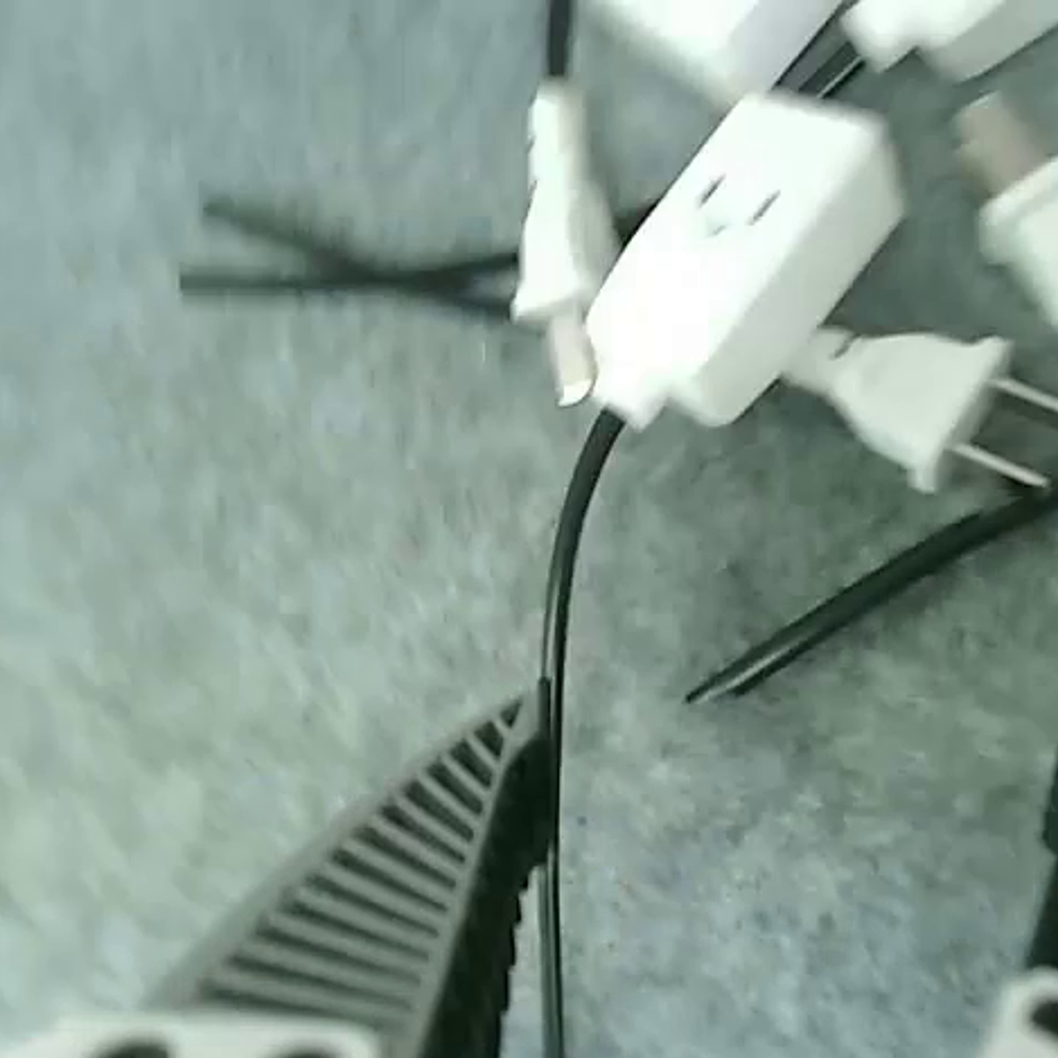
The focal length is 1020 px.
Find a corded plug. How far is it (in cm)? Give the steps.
Location: (914, 395)
Endpoints: (891, 458), (990, 338)
Size in the image = sqrt((990 - 891)**2 + (458 - 338)**2) = 156 px
Physical size ~ 2.3 cm
Distance = focal length * physical size / size in the image = 1020 * 2.3 / 156 = 15.0 cm
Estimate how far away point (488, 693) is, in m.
0.196
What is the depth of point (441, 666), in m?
0.201
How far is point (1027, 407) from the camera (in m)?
0.166
